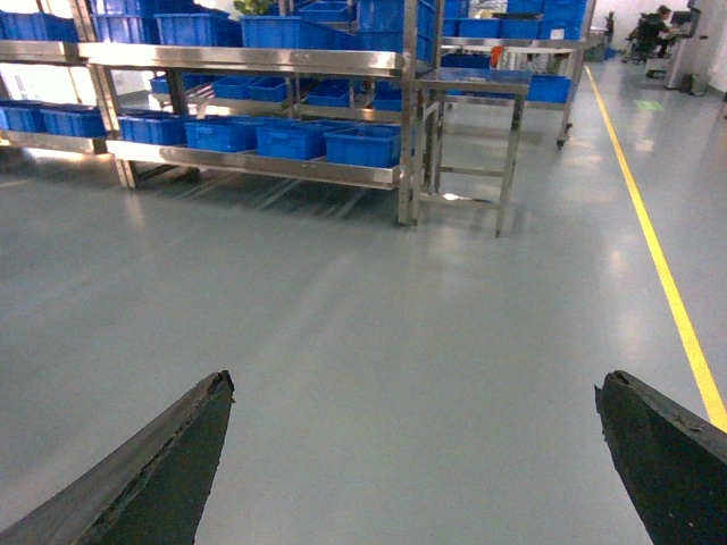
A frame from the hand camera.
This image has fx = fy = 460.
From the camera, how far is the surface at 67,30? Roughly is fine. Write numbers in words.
two hundred sixty-three centimetres
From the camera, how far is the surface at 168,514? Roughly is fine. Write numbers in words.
seven centimetres
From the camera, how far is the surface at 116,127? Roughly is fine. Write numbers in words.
two hundred eighty-one centimetres
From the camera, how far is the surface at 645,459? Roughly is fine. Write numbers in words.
eight centimetres
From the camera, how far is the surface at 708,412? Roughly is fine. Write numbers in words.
one hundred thirty-three centimetres
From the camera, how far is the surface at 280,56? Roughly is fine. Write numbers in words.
two hundred twenty-five centimetres
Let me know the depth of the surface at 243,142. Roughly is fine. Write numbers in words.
two hundred fifty-eight centimetres
